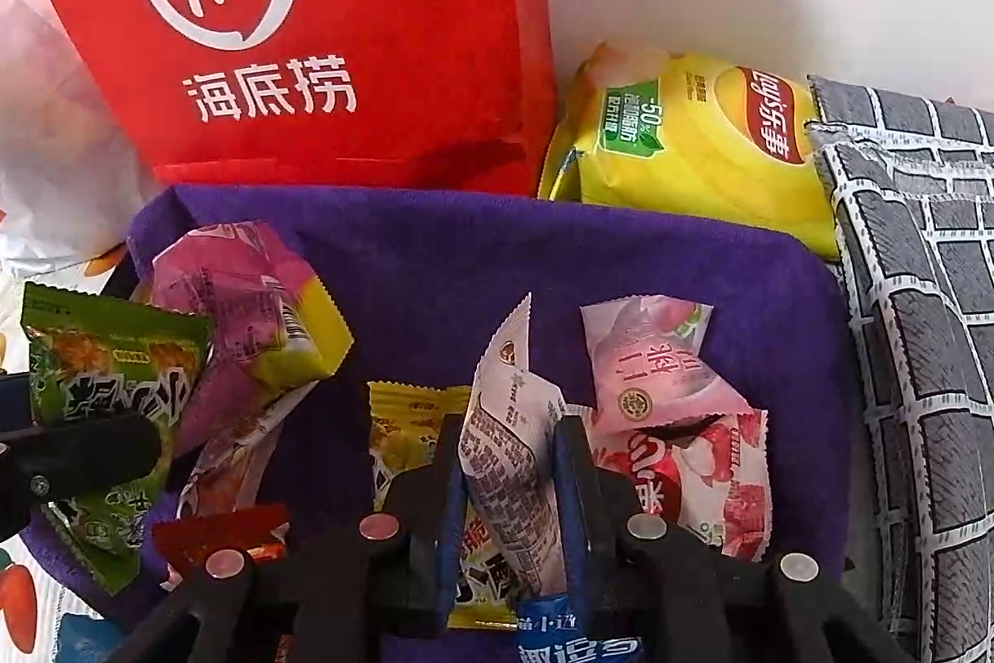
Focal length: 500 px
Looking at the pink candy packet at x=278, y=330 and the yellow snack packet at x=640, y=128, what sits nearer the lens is the pink candy packet.
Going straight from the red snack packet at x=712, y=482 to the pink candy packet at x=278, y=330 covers 15 centimeters.
